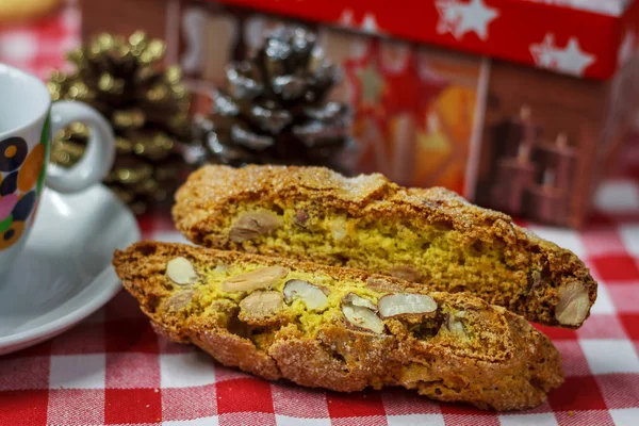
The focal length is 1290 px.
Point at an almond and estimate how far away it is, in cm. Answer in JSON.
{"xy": [255, 279], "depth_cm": 32.9}
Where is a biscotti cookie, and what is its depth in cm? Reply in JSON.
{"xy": [340, 325], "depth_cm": 31.9}
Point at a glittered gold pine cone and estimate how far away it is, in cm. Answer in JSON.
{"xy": [128, 113], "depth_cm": 40.9}
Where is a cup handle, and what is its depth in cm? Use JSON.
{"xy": [92, 153], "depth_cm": 38.3}
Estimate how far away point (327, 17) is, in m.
0.417
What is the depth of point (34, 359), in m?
0.338
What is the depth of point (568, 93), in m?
0.401
